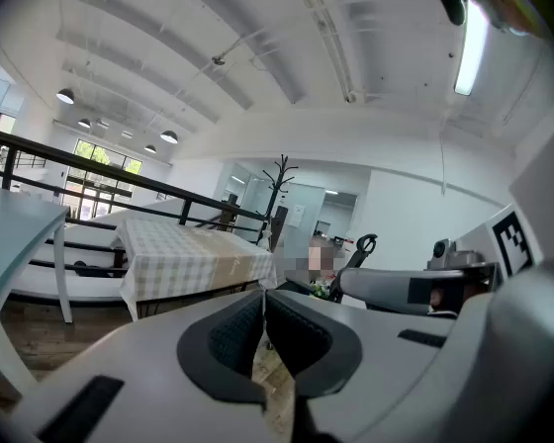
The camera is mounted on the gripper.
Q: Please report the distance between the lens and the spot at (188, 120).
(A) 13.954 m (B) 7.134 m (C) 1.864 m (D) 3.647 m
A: D
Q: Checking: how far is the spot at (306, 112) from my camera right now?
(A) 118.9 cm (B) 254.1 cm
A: B
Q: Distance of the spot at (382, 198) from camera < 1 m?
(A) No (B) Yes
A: A
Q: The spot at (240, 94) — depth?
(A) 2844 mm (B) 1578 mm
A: A
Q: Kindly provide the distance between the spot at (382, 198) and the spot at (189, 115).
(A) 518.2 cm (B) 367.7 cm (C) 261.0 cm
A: A
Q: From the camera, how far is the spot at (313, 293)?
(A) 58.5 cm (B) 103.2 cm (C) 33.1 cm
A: B
